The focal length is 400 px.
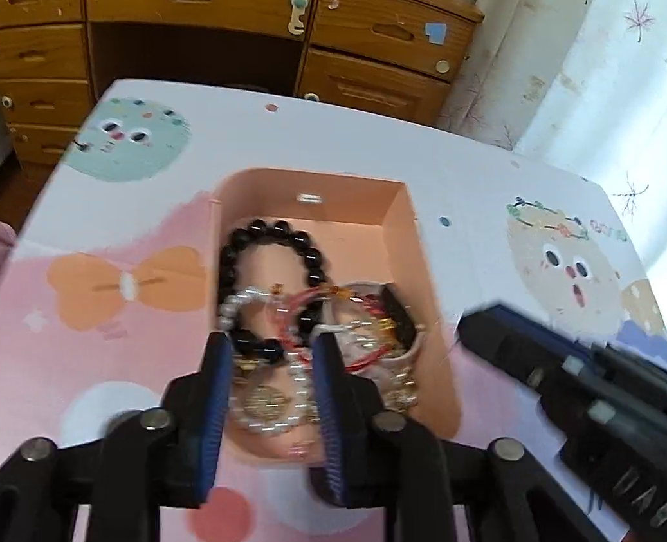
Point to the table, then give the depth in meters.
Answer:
(114, 325), 0.211 meters

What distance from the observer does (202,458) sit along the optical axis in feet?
0.236

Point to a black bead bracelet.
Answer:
(269,240)

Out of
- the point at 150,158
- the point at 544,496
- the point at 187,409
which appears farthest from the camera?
the point at 150,158

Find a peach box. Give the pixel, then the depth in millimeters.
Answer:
(397,221), 279 millimeters

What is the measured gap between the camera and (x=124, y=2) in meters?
0.596

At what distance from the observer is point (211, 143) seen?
12.57 inches

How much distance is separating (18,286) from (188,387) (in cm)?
20.1

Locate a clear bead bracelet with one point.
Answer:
(262,424)

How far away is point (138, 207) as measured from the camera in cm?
26.2

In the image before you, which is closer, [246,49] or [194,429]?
[194,429]

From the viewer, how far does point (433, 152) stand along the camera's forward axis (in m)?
0.398

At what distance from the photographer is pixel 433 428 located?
0.206 m

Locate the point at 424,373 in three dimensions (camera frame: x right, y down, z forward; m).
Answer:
(0.055, 0.061, 0.228)

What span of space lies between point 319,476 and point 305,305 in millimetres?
99

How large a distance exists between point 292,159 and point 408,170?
0.367 ft

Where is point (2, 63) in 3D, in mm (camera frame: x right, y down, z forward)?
(-818, -527, 635)

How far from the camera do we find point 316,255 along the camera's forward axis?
264mm

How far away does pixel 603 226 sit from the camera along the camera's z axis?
43.0 cm

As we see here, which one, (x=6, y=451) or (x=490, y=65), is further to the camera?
(x=490, y=65)

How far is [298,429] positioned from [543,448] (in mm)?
182
